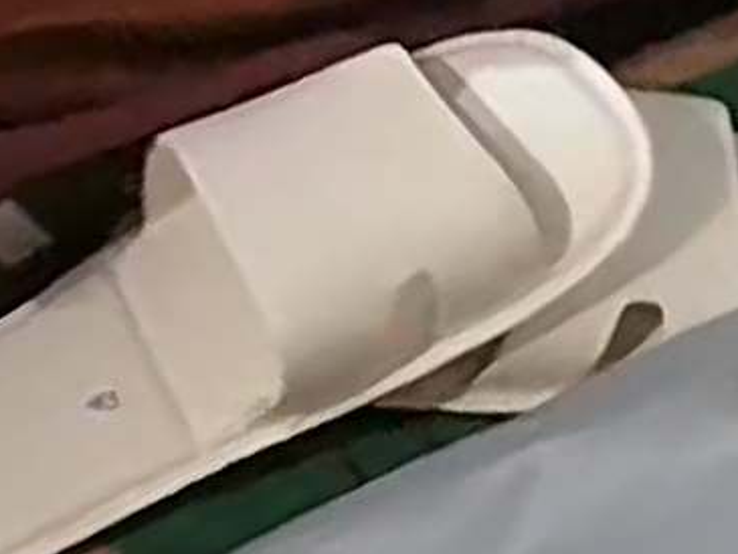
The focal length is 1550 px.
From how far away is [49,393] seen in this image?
514mm

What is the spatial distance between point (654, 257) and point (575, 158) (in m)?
0.04

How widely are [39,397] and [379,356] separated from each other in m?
0.12

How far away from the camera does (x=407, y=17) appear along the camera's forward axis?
529mm

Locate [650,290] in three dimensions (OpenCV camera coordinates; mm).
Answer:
(93, 4, 512)

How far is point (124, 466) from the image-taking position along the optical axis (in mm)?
501

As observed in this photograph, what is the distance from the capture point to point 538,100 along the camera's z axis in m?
0.51

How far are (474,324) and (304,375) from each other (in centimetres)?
5.5

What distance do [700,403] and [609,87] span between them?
0.11 m

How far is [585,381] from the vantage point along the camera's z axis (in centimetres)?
51.4

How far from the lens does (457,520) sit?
49.6 cm

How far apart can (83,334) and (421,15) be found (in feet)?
0.52

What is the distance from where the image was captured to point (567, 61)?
52.1 centimetres

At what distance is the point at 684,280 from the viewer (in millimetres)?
515

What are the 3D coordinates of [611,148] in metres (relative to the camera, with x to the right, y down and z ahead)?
(0.077, -0.041, 0.494)

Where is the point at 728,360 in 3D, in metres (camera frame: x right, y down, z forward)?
(0.121, 0.028, 0.518)

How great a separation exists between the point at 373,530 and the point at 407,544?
0.039ft

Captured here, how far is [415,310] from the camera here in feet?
1.54
